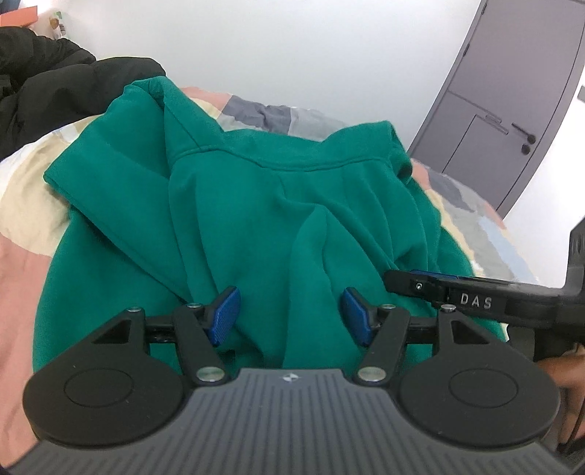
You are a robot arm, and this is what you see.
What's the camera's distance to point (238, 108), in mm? 556 millimeters
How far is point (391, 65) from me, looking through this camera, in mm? 1363 millimeters
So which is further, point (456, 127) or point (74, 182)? Point (456, 127)
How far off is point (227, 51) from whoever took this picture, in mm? 1193 millimeters
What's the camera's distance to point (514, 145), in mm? 987 millimeters
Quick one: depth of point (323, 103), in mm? 1496 millimeters
